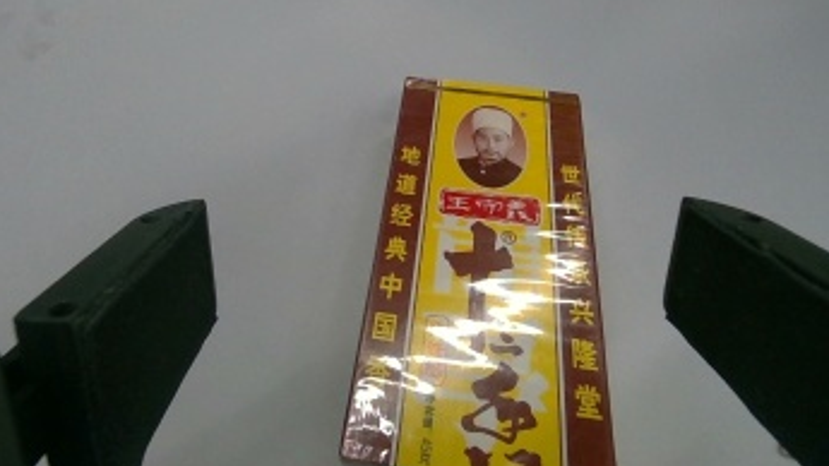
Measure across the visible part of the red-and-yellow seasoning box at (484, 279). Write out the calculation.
Actual size ≈ 5.8 cm
Endpoints: (371, 279), (597, 279)
Size in the image = 597 − 371 = 226 px
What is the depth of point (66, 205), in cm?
17.3
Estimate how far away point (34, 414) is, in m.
0.06
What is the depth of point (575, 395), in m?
0.12
